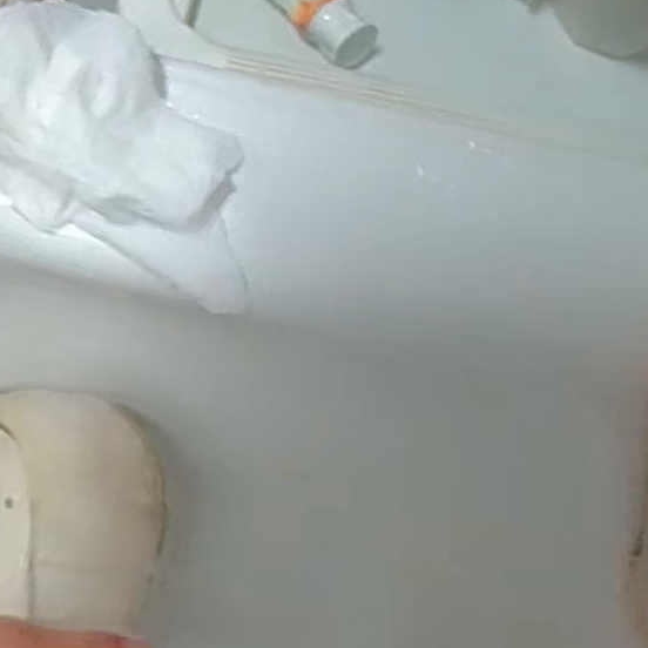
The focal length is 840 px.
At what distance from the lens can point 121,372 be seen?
36.8 centimetres

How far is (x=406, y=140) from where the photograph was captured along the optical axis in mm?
322

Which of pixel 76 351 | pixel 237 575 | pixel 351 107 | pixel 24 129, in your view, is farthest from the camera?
pixel 237 575

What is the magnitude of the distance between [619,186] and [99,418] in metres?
0.227

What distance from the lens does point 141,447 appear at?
347 mm

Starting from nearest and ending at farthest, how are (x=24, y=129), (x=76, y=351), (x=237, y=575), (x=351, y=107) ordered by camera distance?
(x=24, y=129), (x=351, y=107), (x=76, y=351), (x=237, y=575)

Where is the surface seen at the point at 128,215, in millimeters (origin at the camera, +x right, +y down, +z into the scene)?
(-72, -40, 299)

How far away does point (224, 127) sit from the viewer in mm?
312

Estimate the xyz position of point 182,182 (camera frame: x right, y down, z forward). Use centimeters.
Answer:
(-5.1, -5.1, 29.3)

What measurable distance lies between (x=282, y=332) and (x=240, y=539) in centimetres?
12.2

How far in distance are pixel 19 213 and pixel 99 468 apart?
0.103 metres

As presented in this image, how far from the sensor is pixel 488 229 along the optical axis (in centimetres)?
33.9

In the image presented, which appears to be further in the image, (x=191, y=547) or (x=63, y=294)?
(x=191, y=547)

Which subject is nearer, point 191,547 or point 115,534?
point 115,534

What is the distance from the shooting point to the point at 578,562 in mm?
349

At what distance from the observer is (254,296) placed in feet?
1.075

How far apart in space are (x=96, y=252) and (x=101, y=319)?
4.4cm

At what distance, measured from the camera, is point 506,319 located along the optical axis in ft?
1.142

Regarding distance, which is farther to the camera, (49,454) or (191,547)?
(191,547)

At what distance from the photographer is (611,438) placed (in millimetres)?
325

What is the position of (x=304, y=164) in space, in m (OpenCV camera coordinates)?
(-0.008, -0.062, 0.322)

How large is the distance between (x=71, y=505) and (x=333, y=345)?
0.387ft

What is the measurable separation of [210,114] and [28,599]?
0.189m
